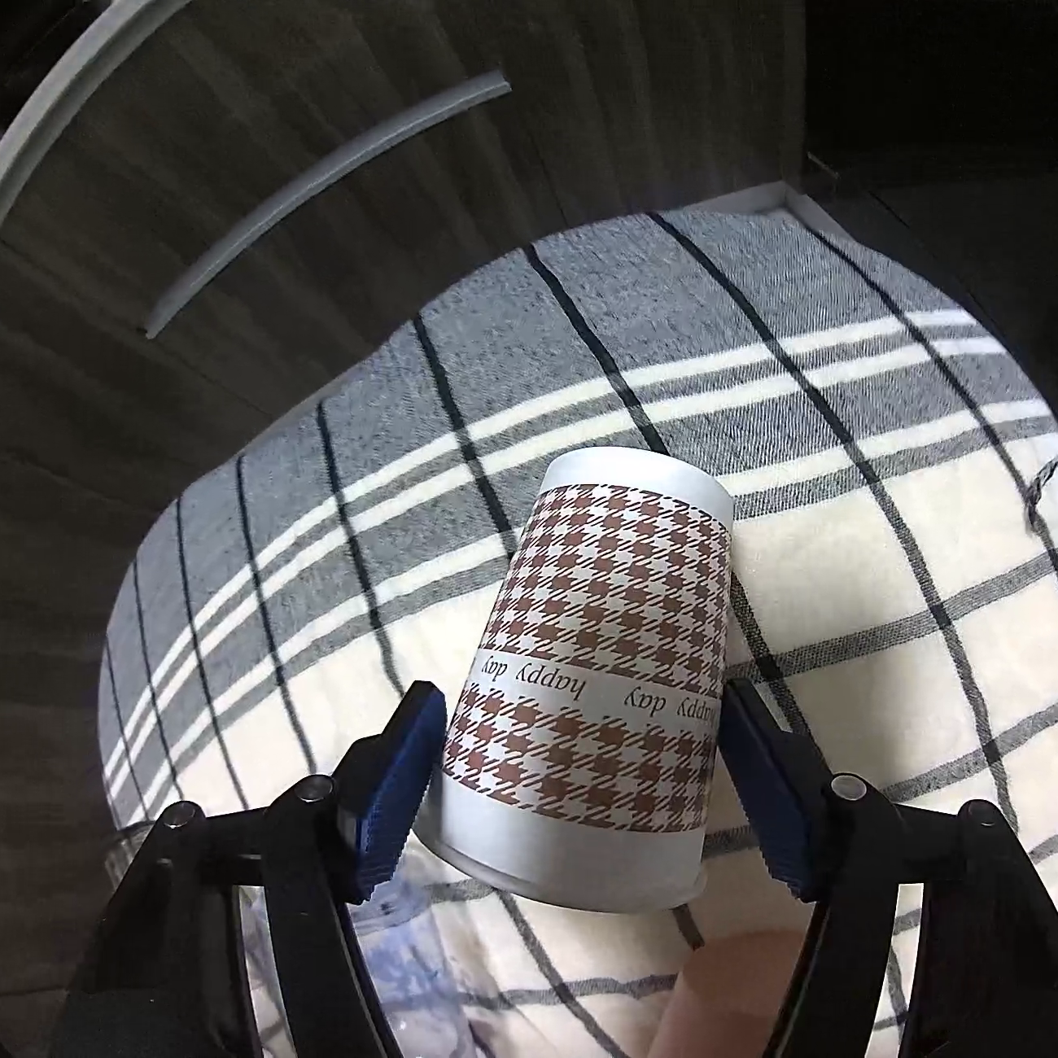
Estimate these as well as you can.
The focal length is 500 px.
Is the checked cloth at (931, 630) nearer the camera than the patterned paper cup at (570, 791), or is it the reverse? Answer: The patterned paper cup is in front.
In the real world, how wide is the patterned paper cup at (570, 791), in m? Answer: Around 0.051 meters across.
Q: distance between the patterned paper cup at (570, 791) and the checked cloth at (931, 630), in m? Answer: Around 0.128 meters, point to point.
